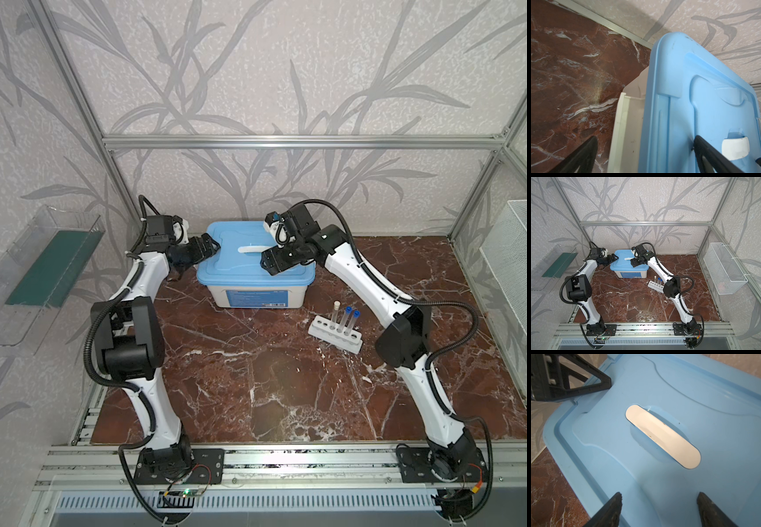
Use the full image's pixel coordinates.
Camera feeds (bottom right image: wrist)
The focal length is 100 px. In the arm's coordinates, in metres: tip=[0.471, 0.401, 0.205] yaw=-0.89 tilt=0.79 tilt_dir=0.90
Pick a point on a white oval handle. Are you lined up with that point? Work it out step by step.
White oval handle: at (662, 436)
Spot straight below the gripper: (659, 494)
Gap right in the image: about 0.006 m
Gap up in the image: about 0.060 m
Image right, in the arm's axes = (cos(yaw), sin(yaw)) = (cos(-0.89), sin(-0.89)) = (0.629, -0.777)
Image up, in the arm's axes = (-sin(yaw), cos(yaw)) = (0.777, 0.629)
Move = gap right * image right + gap up * image up = 0.006 * (0.629, -0.777) + 0.060 * (0.777, 0.629) = (0.050, 0.033) m
Target = tip + move = (0.471, 0.401) + (0.050, 0.033) = (0.521, 0.434) m
Distance to move = sqrt(0.050^2 + 0.033^2) = 0.060 m
Lined up (within 0.02 m)? 0.060 >= 0.02, so no
